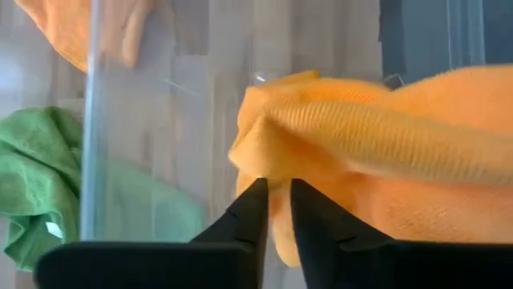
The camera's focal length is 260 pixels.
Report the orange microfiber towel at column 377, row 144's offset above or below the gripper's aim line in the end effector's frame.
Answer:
0.022 m up in the tool frame.
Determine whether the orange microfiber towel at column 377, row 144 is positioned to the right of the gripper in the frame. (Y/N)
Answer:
Y.
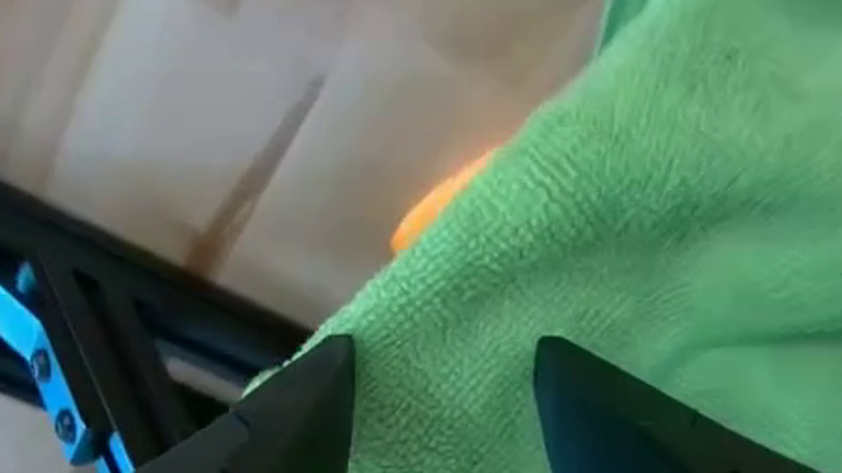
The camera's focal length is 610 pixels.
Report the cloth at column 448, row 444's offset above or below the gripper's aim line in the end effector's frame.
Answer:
0.013 m down in the tool frame.
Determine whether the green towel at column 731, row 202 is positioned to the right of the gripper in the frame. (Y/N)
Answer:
Y.
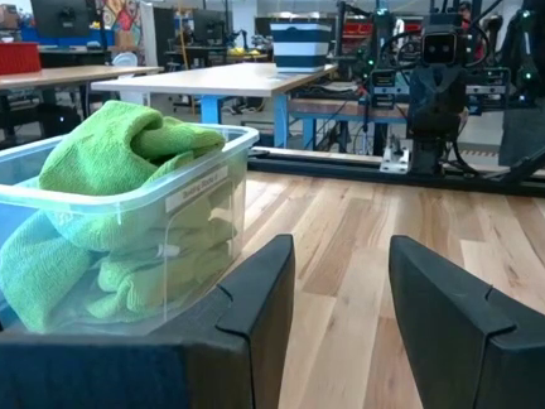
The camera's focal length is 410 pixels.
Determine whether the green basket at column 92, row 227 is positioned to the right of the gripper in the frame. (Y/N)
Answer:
N.
